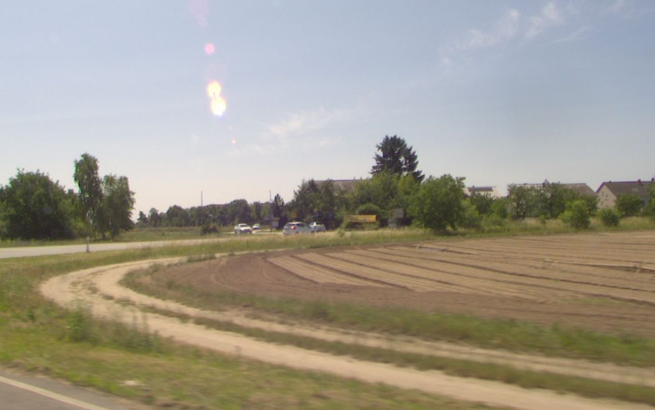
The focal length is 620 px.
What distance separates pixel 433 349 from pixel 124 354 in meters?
4.24

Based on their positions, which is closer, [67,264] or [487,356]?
[487,356]

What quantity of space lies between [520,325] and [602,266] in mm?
16952

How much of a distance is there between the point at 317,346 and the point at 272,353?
0.76 metres

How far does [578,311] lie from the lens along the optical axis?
42.1ft

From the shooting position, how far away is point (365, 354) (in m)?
8.98

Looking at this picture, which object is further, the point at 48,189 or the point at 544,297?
the point at 48,189

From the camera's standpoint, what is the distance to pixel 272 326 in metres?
12.0

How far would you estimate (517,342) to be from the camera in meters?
9.74

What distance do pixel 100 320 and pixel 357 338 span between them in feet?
16.6

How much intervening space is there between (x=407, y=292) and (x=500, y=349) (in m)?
7.06

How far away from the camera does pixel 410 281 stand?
19696mm

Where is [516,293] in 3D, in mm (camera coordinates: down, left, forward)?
(2161, -4713, 16226)

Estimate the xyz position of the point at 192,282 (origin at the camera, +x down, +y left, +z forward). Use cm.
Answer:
(236, 431, 1934)

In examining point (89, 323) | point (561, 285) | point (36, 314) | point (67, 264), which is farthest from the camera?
point (67, 264)

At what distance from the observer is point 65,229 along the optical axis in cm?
7547

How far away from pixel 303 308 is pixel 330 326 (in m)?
1.18

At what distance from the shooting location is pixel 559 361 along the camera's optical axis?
29.5ft

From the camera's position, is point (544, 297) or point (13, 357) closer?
point (13, 357)

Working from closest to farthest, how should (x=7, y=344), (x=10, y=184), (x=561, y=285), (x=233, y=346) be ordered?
(x=7, y=344)
(x=233, y=346)
(x=561, y=285)
(x=10, y=184)

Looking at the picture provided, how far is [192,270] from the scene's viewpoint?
25623 millimetres

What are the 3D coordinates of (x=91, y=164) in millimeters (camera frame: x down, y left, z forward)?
(-4609, 27541, 69715)

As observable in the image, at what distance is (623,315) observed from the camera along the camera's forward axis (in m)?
12.2
